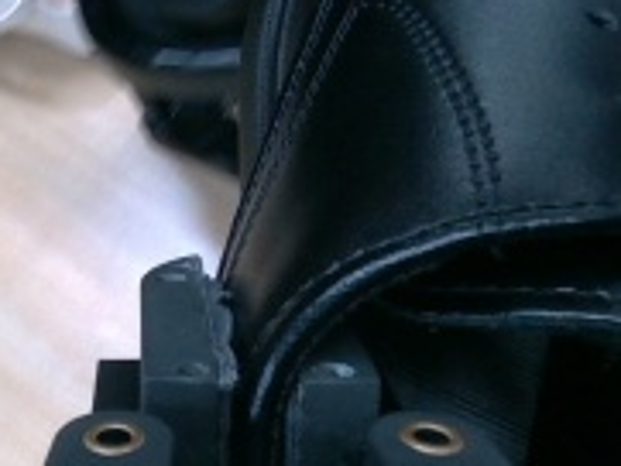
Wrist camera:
- camera range to the shoe located at (543, 128) (millimetres): 88
- camera depth of the spot at pixel (5, 251) (millimetres): 387
- the shoe located at (543, 128) → the spot at pixel (224, 385) length (millimetres): 45
